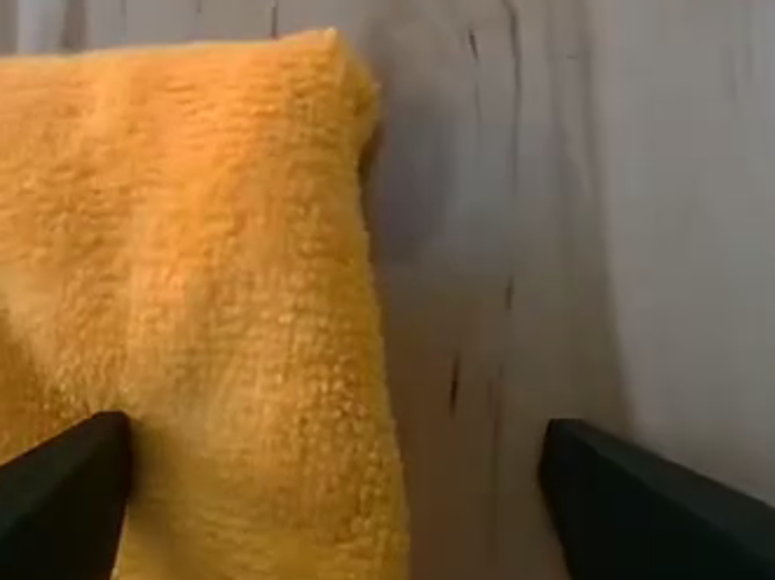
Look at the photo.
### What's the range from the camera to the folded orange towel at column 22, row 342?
0.112 m.

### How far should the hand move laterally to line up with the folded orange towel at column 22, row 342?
Left by 0.049 m.

